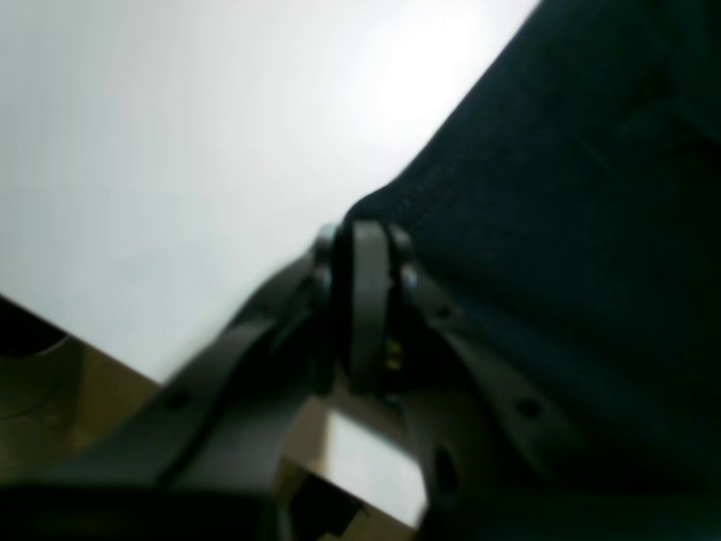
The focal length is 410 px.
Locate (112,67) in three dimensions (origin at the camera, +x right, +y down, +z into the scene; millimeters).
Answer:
(-84, -69, 136)

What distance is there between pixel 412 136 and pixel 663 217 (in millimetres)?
110

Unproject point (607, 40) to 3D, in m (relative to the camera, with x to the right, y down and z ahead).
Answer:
(0.097, -0.091, 0.163)

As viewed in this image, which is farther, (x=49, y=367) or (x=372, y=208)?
(x=49, y=367)

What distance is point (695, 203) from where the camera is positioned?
17.1cm

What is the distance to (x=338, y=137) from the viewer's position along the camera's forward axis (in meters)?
0.147

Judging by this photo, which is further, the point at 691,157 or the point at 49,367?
the point at 49,367

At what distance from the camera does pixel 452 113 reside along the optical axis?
0.505 feet

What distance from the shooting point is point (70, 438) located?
819mm

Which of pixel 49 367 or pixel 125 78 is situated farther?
pixel 49 367

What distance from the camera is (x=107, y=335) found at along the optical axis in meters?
0.137

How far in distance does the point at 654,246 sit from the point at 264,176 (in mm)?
158

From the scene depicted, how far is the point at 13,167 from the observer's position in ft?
0.435

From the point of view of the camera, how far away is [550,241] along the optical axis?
0.164 metres

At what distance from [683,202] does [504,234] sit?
8.1 cm

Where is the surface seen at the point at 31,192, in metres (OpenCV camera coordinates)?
(-0.110, -0.026, 0.133)

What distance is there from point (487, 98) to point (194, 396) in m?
0.146

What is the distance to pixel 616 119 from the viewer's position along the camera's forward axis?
16.5 centimetres

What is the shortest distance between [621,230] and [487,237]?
0.194 ft

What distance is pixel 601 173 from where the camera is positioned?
0.538 ft

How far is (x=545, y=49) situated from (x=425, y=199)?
0.249 ft
